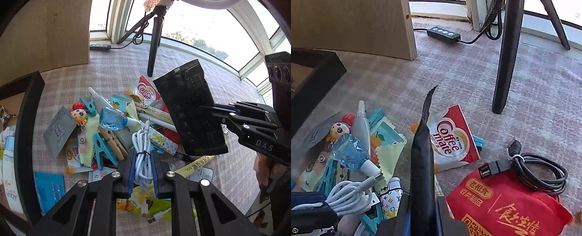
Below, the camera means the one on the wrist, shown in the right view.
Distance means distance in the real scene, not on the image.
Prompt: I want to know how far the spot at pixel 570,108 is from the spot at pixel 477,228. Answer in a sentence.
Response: It's about 7.7 inches.

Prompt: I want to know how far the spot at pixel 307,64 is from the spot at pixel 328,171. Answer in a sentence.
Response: It's about 12.4 inches.

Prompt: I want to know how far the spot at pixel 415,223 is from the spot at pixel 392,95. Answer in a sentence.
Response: It's about 9.2 inches.

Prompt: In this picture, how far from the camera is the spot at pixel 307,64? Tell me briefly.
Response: About 16.4 inches from the camera.

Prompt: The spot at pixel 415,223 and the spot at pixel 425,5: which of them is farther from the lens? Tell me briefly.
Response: The spot at pixel 425,5, by depth.

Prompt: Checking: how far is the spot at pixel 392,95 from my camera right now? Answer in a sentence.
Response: The depth is 12.3 inches.

